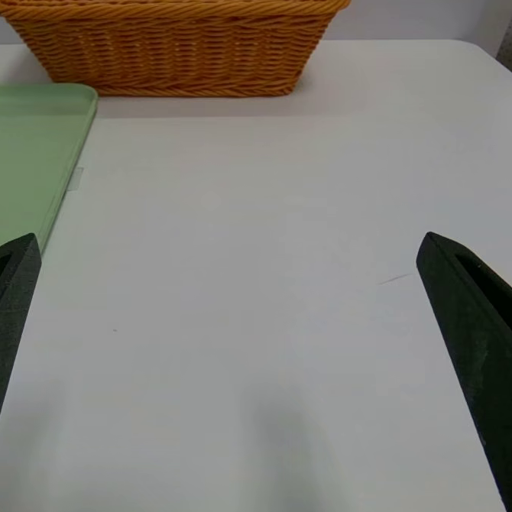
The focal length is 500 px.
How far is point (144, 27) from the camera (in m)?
0.391
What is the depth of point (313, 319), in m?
0.246
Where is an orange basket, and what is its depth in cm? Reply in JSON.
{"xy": [128, 43], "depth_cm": 41.0}
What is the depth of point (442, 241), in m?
0.111
